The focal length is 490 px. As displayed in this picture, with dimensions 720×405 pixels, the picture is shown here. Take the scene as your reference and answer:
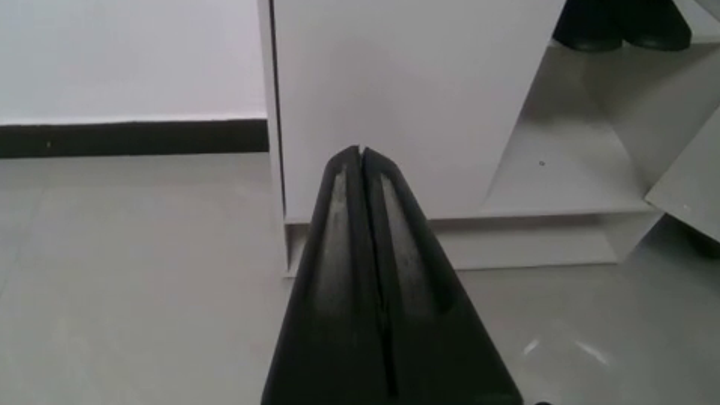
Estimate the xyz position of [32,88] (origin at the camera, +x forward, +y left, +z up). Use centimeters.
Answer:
(60.2, 43.0, 15.0)

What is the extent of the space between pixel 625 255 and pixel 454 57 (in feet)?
1.433

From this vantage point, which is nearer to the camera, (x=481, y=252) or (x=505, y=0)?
(x=505, y=0)

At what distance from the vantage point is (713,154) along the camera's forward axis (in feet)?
1.660

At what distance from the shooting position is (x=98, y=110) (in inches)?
25.20

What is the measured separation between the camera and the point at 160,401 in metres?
0.518

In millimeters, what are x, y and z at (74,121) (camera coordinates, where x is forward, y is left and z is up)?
(645, 396, 113)

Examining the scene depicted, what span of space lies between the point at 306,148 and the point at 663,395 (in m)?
0.502

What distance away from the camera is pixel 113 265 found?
0.603m

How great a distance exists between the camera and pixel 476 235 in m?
0.670

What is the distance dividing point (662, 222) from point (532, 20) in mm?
502

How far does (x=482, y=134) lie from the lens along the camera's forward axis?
45.9 cm

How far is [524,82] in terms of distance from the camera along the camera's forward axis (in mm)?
417

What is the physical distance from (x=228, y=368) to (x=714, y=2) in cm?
62.4

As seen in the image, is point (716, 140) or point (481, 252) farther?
point (481, 252)

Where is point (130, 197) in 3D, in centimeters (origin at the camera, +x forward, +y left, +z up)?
(65.9, 32.0, 0.6)

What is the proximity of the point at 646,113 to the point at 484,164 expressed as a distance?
0.245 m

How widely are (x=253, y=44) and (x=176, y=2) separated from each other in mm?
102

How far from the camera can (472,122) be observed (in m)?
0.445

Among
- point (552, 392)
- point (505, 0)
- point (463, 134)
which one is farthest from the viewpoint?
point (552, 392)

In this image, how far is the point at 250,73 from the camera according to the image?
2.071 ft

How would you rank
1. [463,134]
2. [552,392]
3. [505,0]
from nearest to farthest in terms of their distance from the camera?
[505,0] < [463,134] < [552,392]
